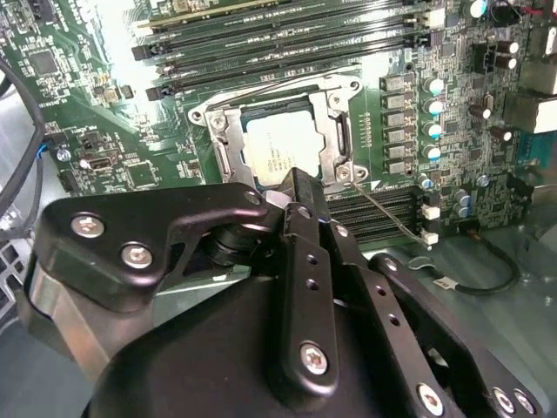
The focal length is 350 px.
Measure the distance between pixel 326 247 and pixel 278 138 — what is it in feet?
0.348

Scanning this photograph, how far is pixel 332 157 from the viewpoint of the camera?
8.51 inches

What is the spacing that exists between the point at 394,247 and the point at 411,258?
0.047ft

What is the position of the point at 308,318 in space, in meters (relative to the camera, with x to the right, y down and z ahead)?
(0.006, 0.023, 0.071)

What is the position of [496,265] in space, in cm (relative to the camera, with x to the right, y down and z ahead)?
(14.4, 3.8, 22.3)

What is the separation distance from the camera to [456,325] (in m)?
0.100

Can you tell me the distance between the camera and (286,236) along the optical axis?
0.337 feet

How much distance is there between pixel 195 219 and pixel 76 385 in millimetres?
181

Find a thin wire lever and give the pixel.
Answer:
(392, 219)

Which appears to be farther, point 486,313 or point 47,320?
point 486,313

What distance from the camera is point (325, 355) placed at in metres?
0.064

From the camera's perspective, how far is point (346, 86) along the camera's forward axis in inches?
7.96

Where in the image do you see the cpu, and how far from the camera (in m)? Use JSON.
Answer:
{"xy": [280, 148], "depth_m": 0.211}

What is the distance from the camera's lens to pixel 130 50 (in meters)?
0.191

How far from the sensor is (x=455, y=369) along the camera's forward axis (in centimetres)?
9.1

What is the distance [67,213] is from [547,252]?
236 mm

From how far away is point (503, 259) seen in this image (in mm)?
220

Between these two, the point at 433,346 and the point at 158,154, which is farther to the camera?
the point at 158,154
